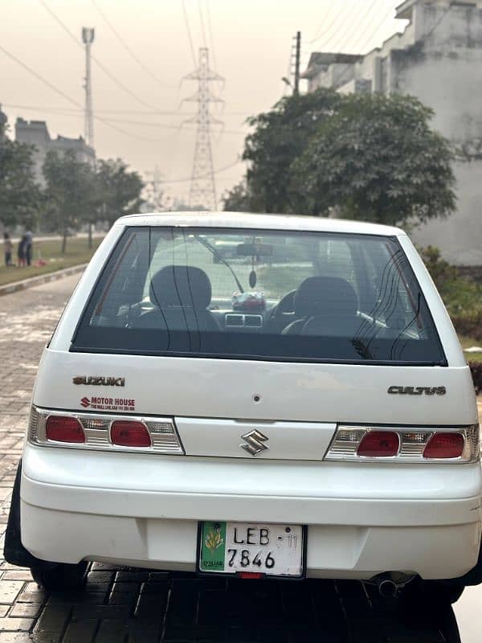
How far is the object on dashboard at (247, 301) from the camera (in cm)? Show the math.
Opposite edges: (232, 302), (265, 302)
Real span ≈ 14.1 cm
Span in the image = 265 - 232 = 33 px
Focal length ≈ 860 px
Distance from the camera = focal length · real span / span in the image = 860 · 14.1 / 33 = 367.5 cm
